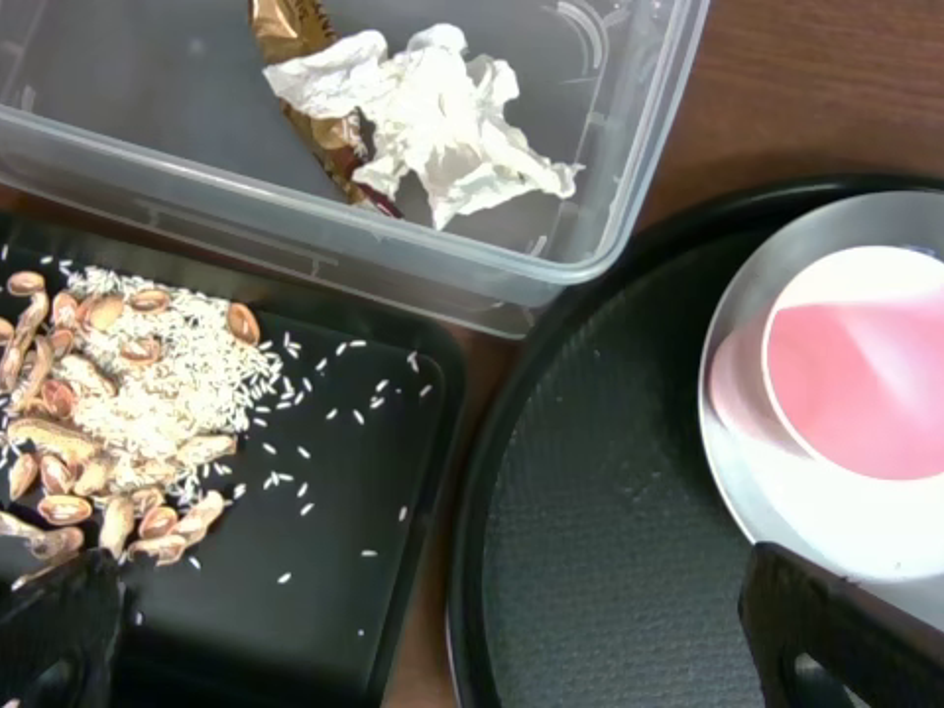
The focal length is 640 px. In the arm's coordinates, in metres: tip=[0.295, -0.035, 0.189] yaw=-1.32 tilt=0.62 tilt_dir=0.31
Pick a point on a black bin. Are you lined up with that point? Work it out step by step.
Black bin: pixel (341, 573)
Going straight down, the gripper lands at: (453, 504)
Error right in the picture ≈ -0.049 m
Error up in the picture ≈ -0.031 m
Picture right, in the arm's axes = (cos(yaw), sin(yaw)) = (cos(-1.32), sin(-1.32)) = (0.248, -0.969)
Picture up, in the arm's axes = (-sin(yaw), cos(yaw)) = (0.969, 0.248)
Move = error right * picture right + error up * picture up = -0.049 * (0.248, -0.969) + (-0.031) * (0.969, 0.248) = (-0.042, 0.040) m
Target = tip + move = (0.295, -0.035) + (-0.042, 0.040) = (0.253, 0.005) m
Length of the move = sqrt((-0.042)^2 + 0.040^2) = 0.058 m
Lined up (within 0.02 m)? 0.058 >= 0.02, so no
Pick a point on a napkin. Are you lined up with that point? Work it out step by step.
Napkin: pixel (447, 118)
Going straight down, the gripper lands at: (453, 504)
Error right in the picture ≈ -0.002 m
Error up in the picture ≈ 0.161 m
Picture right, in the arm's axes = (cos(yaw), sin(yaw)) = (cos(-1.32), sin(-1.32)) = (0.248, -0.969)
Picture up, in the arm's axes = (-sin(yaw), cos(yaw)) = (0.969, 0.248)
Move = error right * picture right + error up * picture up = -0.002 * (0.248, -0.969) + 0.161 * (0.969, 0.248) = (0.156, 0.042) m
Target = tip + move = (0.295, -0.035) + (0.156, 0.042) = (0.451, 0.007) m
Length of the move = sqrt(0.156^2 + 0.042^2) = 0.162 m
Lined up (within 0.02 m)? 0.162 >= 0.02, so no
